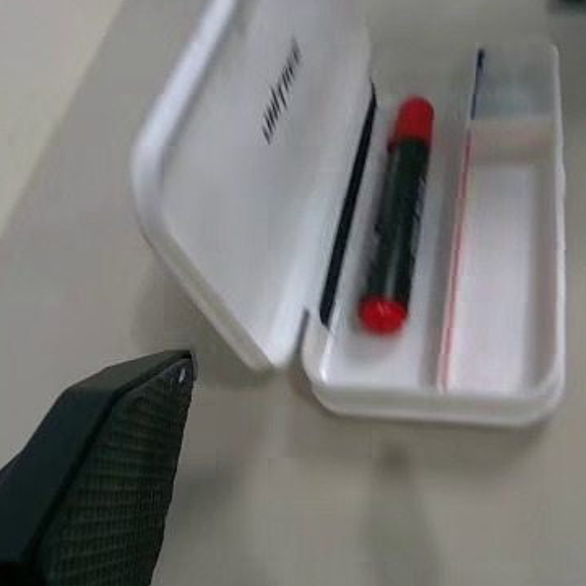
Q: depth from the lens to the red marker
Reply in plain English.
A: The distance from the camera to the red marker is 20.7 centimetres.
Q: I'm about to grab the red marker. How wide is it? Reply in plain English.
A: A grasp on the red marker requires a jaw opening of about 1.4 centimetres.
